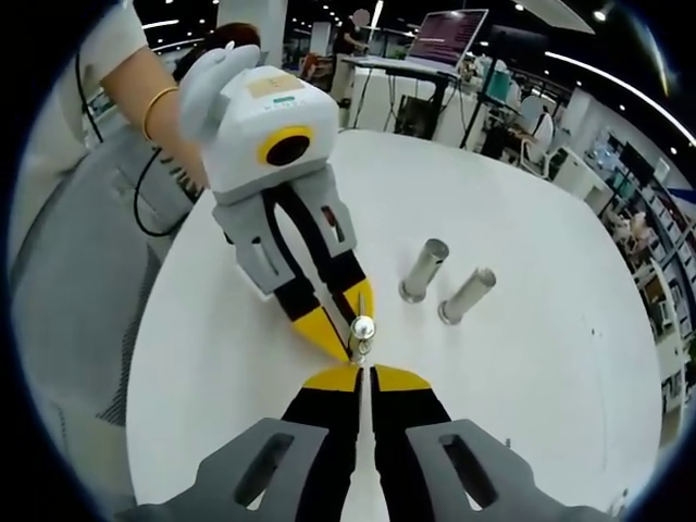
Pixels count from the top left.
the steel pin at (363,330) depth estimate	12 centimeters.
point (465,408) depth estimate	15 centimeters.
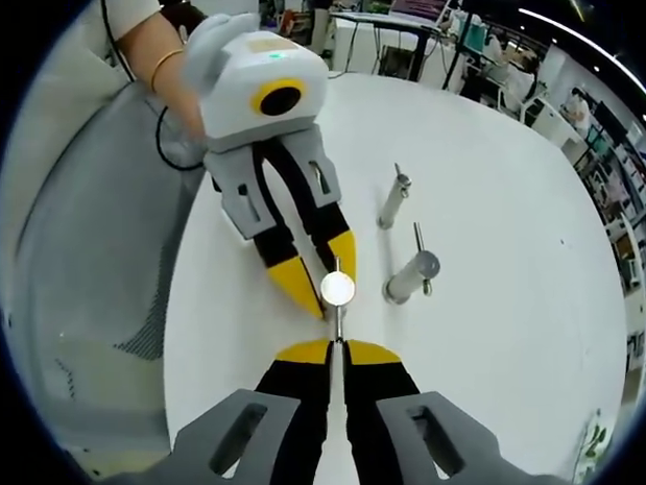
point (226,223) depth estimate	21 centimeters.
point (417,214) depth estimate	23 centimeters.
